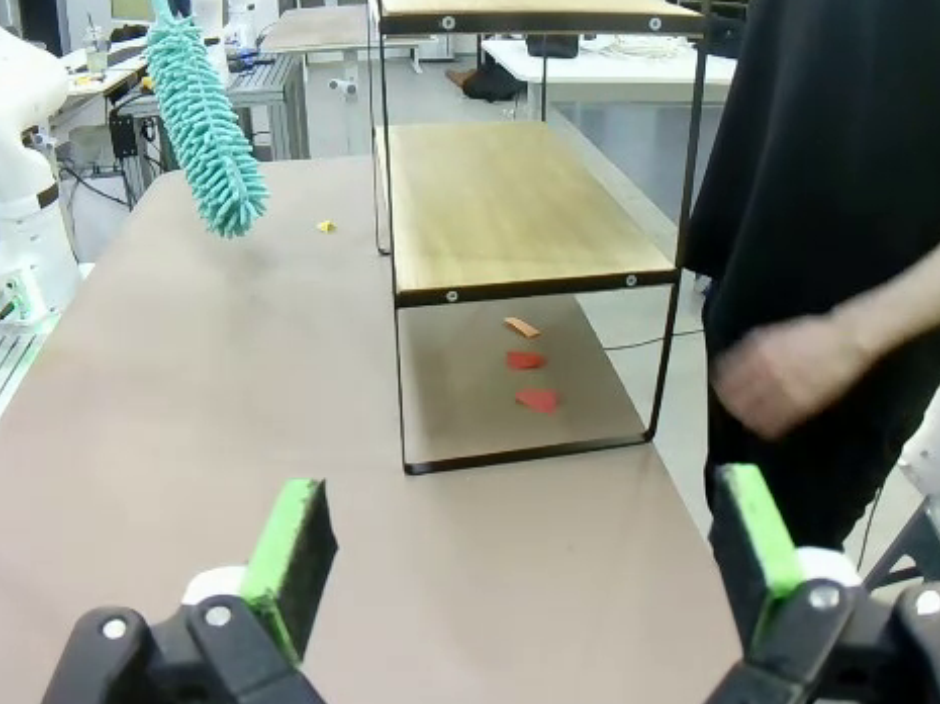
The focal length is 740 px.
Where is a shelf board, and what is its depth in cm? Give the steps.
Location: (504, 215)
Edge pixels: (394, 217), (618, 203)
Apparent span = sqrt((618 - 394)^2 + (217 - 203)^2) = 224 px
Real span: about 18.8 cm
Distance from the camera = focal length * real span / apparent span = 740 * 18.8 / 224 = 62.1 cm
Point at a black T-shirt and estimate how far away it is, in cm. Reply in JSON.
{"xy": [938, 27], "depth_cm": 43.7}
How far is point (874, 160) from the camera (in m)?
0.512
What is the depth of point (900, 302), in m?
0.511
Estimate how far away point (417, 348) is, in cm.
70.8
